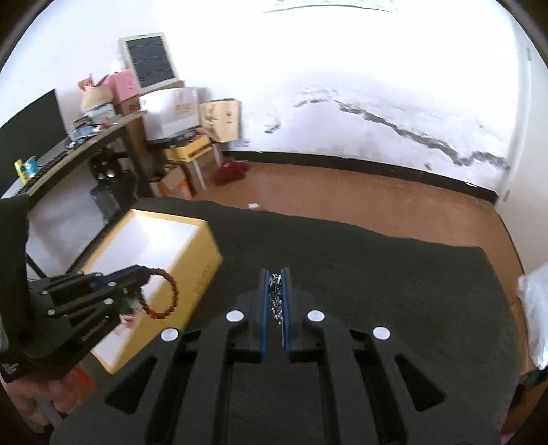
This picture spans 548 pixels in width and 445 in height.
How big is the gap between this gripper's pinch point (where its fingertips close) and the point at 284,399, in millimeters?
229

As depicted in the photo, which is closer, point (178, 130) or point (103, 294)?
point (103, 294)

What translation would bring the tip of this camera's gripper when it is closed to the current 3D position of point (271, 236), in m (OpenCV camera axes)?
(-0.009, -0.010, 0.336)

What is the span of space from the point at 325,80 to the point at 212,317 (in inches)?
56.31

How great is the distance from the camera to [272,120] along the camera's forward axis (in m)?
1.454

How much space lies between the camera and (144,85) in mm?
1118

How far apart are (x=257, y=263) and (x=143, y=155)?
1.375m

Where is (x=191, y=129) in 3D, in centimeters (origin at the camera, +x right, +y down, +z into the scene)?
(-59.3, -67.4, 130.2)

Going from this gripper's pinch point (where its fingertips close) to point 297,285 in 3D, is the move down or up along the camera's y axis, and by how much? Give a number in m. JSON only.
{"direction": "down", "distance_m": 0.073}

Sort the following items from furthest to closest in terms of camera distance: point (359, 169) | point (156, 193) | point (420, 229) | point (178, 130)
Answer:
point (359, 169) > point (178, 130) > point (156, 193) > point (420, 229)

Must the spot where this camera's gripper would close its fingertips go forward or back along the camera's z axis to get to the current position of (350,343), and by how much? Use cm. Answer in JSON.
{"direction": "back", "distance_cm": 6.7}

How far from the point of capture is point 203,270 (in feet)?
1.220

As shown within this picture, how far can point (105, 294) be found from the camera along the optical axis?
4.44 inches

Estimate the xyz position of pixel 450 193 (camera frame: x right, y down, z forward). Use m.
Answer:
(1.354, -0.240, 1.184)

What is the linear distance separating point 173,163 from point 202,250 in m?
1.258

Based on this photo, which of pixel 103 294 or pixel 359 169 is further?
pixel 359 169

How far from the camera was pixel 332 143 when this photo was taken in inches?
55.68

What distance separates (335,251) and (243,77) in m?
1.481

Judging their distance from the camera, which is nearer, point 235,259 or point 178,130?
point 235,259

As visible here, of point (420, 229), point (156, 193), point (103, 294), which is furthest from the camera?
point (156, 193)

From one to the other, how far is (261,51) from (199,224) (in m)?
1.408

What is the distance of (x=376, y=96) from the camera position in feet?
3.478

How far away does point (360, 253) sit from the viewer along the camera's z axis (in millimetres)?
399

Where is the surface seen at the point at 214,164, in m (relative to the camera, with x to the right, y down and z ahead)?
(-0.475, -0.463, 1.542)

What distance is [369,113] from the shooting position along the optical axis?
3.797 ft

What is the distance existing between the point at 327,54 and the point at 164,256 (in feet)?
4.624

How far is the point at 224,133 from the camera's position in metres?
1.479
